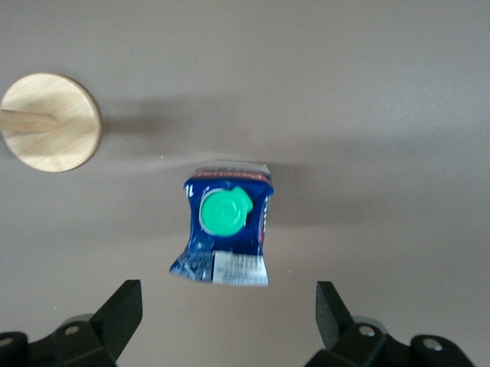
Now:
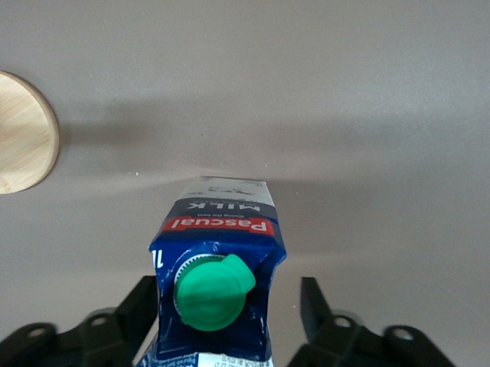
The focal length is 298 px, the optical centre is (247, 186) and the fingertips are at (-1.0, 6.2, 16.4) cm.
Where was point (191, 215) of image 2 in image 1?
[210, 171]
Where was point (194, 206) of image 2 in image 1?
[211, 168]
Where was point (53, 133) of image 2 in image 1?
[97, 123]
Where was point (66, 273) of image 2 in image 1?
[103, 238]
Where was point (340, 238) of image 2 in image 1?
[330, 213]
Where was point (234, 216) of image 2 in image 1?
[240, 172]
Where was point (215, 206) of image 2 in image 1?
[226, 169]
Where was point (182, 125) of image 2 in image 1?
[199, 117]
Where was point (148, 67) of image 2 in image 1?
[173, 72]
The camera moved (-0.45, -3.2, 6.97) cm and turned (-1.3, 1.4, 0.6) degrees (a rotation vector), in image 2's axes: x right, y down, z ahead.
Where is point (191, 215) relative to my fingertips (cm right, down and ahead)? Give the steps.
Match in image 1: (210, 171)
Lens distortion: small
Corrected for the turn = (210, 171) rotated by (1.3, -1.4, -0.6) degrees = (202, 165)
Disparity in y = 165 - 215 = -50 px
Pixels from centre = 165 - 186 = -21 px
Depth = (focal length * move down - pixels from centre * move ahead) / disparity = (298 * (-3.2) - (-21) * 6.97) / (-50) = (-953.6 - (-146.37)) / (-50) = -807.23 / (-50) = 16.1 cm
Right of the camera = (x - centre x) * depth / focal length = (191 - 247) * 16.1 / 298 = -3.0 cm
Down from the camera = (y - centre y) * depth / focal length = (215 - 186) * 16.1 / 298 = 1.6 cm
Offset = (right, down, depth) - fingertips = (-3.0, 1.6, 16.1) - (-1.0, 6.2, 16.4) = (-2.0, -4.6, -0.3) cm
Between the fingers? no
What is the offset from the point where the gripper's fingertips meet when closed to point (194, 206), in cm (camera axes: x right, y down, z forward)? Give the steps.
Match in image 1: (211, 168)
Lens distortion: small
Corrected for the turn = (211, 168) rotated by (1.3, -1.4, -0.6) degrees = (203, 162)
Disparity in y = 162 - 206 = -44 px
Pixels from centre = 162 - 186 = -24 px
Depth = (focal length * move down - pixels from centre * move ahead) / disparity = (298 * (-3.2) - (-24) * 6.97) / (-44) = (-953.6 - (-167.28)) / (-44) = -786.32 / (-44) = 17.9 cm
Right of the camera = (x - centre x) * depth / focal length = (194 - 247) * 17.9 / 298 = -3.2 cm
Down from the camera = (y - centre y) * depth / focal length = (206 - 186) * 17.9 / 298 = 1.2 cm
Offset = (right, down, depth) - fingertips = (-3.2, 1.2, 17.9) - (-1.0, 6.2, 16.4) = (-2.2, -5.0, 1.5) cm
Between the fingers? no
